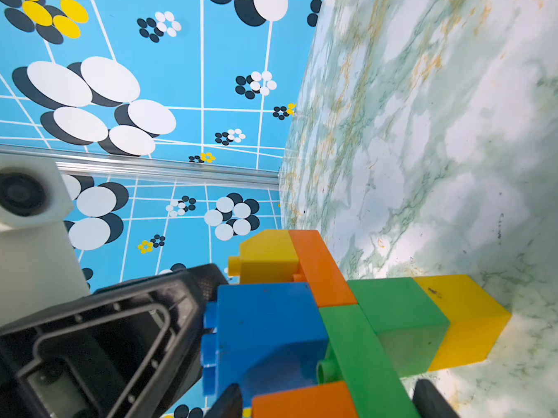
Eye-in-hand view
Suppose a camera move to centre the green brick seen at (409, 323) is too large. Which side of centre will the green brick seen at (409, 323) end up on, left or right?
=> left
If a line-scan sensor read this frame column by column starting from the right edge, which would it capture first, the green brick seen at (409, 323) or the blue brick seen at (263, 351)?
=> the green brick
